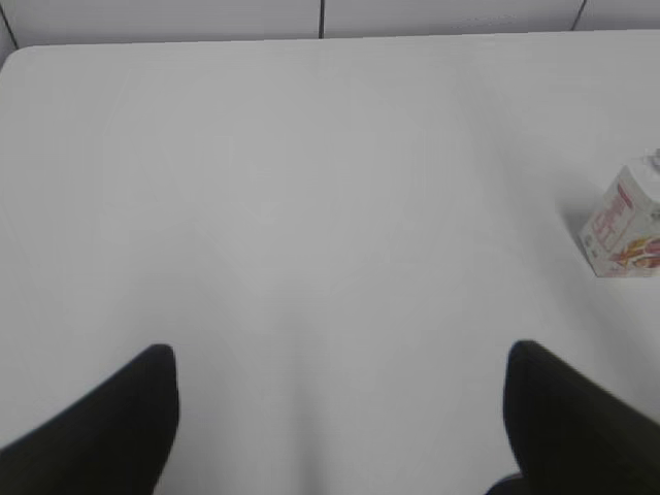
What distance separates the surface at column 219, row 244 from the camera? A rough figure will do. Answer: The estimated depth of the surface at column 219, row 244 from the camera is 47 cm.
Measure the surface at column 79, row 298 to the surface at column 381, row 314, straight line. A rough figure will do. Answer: Taking depth into account, the surface at column 79, row 298 and the surface at column 381, row 314 are 25 cm apart.
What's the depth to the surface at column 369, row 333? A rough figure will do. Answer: Looking through the camera, the surface at column 369, row 333 is about 41 cm away.
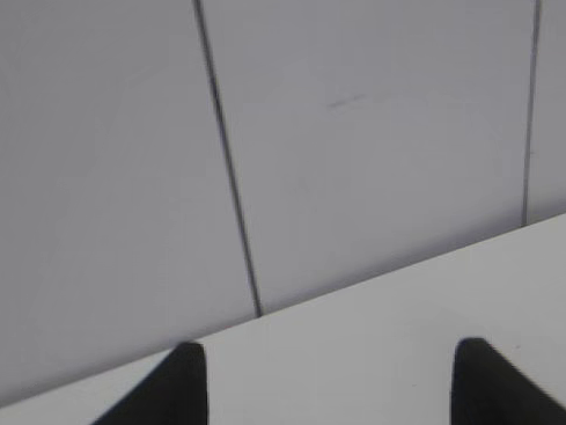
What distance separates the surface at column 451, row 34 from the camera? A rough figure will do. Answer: The estimated depth of the surface at column 451, row 34 from the camera is 55 cm.
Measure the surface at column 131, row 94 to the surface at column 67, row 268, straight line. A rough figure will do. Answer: Taking depth into account, the surface at column 131, row 94 and the surface at column 67, row 268 are 18 cm apart.
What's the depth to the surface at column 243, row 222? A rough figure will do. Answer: Looking through the camera, the surface at column 243, row 222 is about 58 cm away.
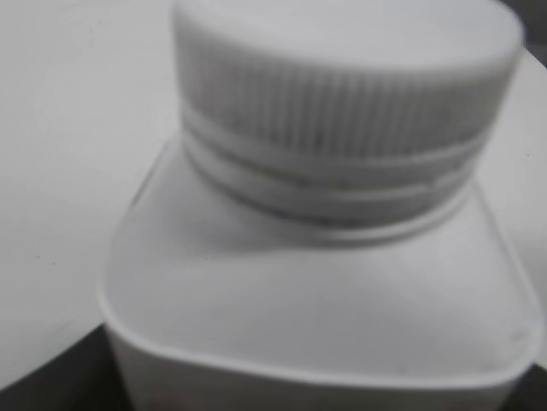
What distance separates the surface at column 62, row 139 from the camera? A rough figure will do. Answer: The estimated depth of the surface at column 62, row 139 from the camera is 24 cm.
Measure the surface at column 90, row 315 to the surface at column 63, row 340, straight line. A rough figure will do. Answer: Taking depth into account, the surface at column 90, row 315 and the surface at column 63, row 340 are 1 cm apart.
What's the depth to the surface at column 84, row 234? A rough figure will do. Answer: Looking through the camera, the surface at column 84, row 234 is about 18 cm away.
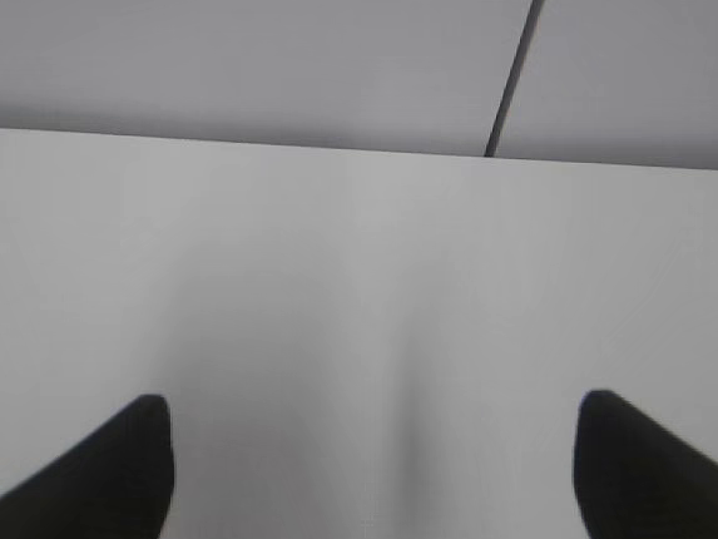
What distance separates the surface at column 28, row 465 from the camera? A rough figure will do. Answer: The estimated depth of the surface at column 28, row 465 from the camera is 29 cm.
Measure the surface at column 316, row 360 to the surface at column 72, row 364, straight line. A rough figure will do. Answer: Taking depth into account, the surface at column 316, row 360 and the surface at column 72, row 364 are 12 cm apart.
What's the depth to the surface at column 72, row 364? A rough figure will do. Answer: Looking through the camera, the surface at column 72, row 364 is about 32 cm away.
